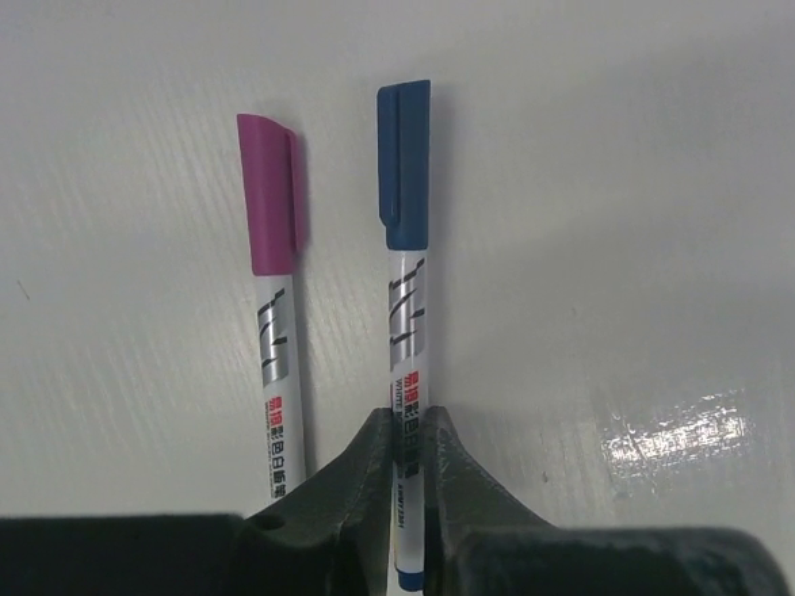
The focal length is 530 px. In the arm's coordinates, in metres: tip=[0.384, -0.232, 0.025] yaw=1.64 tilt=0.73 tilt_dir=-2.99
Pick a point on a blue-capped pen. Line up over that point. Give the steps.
Blue-capped pen: at (406, 313)
Spot straight below the gripper: (411, 418)
Error right in the image: about 0.000 m
Error up in the image: about 0.030 m
Image right, in the arm's axes = (cos(yaw), sin(yaw)) = (cos(1.64), sin(1.64)) = (-0.069, 0.998)
Image up, in the arm's axes = (-sin(yaw), cos(yaw)) = (-0.998, -0.069)
Move = error right * image right + error up * image up = 0.000 * (-0.069, 0.998) + 0.030 * (-0.998, -0.069) = (-0.030, -0.002) m
Target = tip + move = (0.384, -0.232) + (-0.030, -0.002) = (0.354, -0.234) m
Length of the move = sqrt((-0.030)^2 + (-0.002)^2) = 0.030 m
Lined up already (within 0.02 m)? 0.030 >= 0.02, so no
